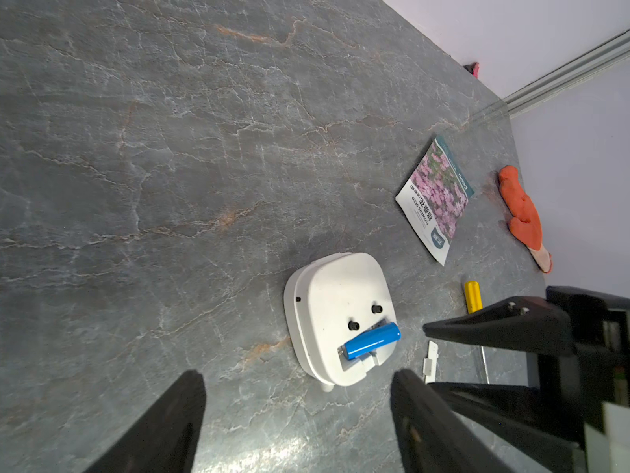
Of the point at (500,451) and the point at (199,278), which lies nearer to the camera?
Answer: the point at (199,278)
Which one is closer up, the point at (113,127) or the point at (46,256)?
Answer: the point at (46,256)
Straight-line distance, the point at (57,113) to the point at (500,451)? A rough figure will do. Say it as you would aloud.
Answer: five hundred seventy-three millimetres
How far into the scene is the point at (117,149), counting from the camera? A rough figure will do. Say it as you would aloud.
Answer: one hundred sixty-nine millimetres
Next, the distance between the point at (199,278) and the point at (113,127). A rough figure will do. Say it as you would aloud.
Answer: one hundred thirteen millimetres
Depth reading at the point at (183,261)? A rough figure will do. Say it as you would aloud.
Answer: one hundred eighty-two millimetres
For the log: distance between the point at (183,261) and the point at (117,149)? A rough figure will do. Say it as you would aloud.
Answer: eighty-three millimetres
